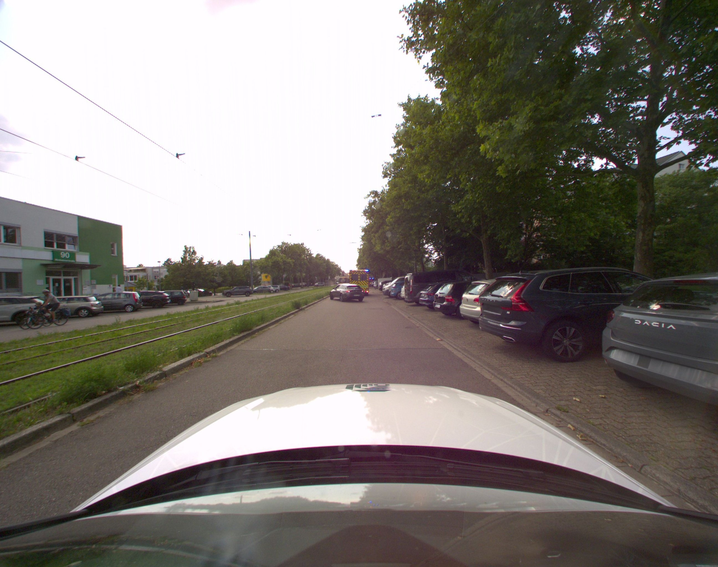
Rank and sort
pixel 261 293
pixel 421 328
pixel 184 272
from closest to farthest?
pixel 421 328, pixel 184 272, pixel 261 293

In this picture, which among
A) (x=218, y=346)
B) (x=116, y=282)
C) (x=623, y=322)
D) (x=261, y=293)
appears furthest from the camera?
(x=261, y=293)

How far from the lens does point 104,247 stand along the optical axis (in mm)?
30867

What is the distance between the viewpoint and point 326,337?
756 centimetres

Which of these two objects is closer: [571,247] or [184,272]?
[571,247]

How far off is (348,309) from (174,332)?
830cm

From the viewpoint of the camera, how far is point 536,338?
15.9ft

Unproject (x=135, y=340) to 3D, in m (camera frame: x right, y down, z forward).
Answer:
(-6.63, 1.67, 7.78)

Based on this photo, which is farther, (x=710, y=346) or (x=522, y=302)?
(x=522, y=302)

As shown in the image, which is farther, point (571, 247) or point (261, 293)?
point (261, 293)

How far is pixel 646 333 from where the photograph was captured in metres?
2.96

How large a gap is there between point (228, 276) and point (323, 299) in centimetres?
3336

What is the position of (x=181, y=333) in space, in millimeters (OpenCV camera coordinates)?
(-5635, 1561, 8306)

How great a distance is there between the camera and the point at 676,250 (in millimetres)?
22735

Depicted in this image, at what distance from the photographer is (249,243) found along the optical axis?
157 feet

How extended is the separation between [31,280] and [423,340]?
3549cm

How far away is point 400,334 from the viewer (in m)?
7.91

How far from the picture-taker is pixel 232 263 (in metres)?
55.8

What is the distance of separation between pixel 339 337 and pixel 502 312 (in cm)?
426

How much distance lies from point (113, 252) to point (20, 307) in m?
22.2

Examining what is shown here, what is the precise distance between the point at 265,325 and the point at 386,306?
904 cm

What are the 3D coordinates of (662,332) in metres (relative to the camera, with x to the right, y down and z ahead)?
(3.10, 0.52, 2.79)

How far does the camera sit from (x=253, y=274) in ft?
192
